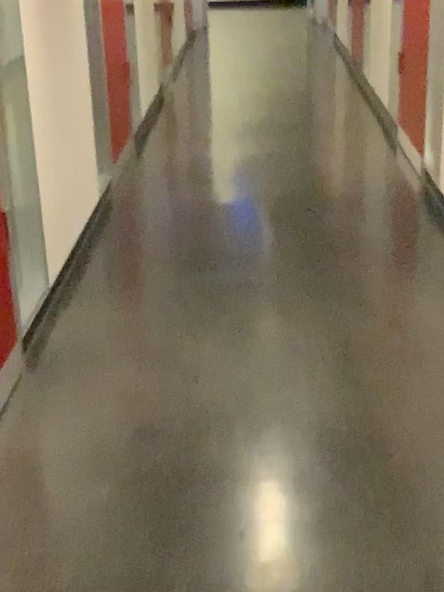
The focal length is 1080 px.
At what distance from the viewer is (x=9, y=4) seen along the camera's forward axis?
327cm

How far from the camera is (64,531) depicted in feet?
7.55

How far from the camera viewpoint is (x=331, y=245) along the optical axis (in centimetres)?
427

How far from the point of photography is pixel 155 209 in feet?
15.8

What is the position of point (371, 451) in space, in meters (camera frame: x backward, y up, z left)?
(-2.61, -0.38, -0.37)

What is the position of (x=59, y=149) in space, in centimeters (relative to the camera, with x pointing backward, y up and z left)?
(-404, 54, 60)

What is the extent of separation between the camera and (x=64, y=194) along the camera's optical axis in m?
4.12

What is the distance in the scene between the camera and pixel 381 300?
364 centimetres

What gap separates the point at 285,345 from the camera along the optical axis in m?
3.28

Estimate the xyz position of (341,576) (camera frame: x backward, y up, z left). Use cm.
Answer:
(-211, -56, -24)

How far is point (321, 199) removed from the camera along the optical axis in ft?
16.2

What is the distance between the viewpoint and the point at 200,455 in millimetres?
2609
